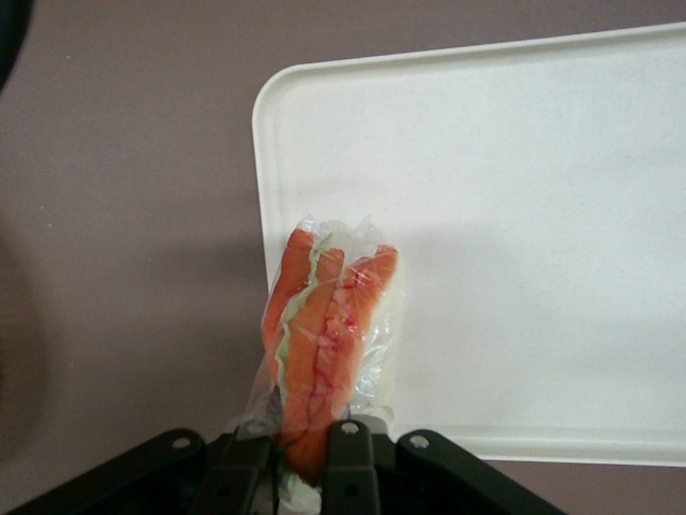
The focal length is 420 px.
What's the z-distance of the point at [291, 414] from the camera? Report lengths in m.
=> ~0.119 m.
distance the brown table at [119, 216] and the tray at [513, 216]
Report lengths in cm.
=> ~27.7 cm.
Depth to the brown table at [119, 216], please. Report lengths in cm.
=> ~30.6 cm.
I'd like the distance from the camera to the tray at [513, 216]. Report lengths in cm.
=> ~26.4 cm.
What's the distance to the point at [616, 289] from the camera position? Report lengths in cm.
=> ~26.4 cm.
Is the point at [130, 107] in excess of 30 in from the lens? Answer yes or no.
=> No.
